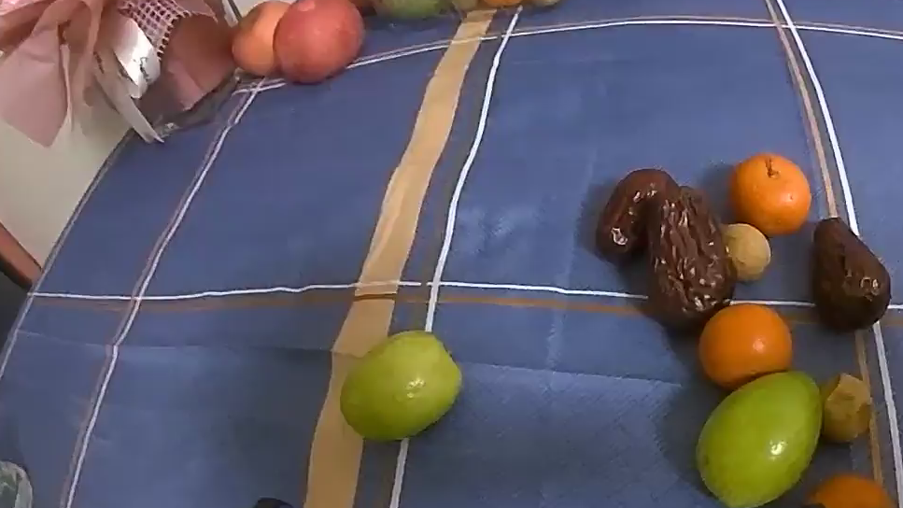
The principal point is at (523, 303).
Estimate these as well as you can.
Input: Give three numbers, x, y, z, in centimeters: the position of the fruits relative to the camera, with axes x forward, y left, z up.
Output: 20.0, -12.4, 2.3
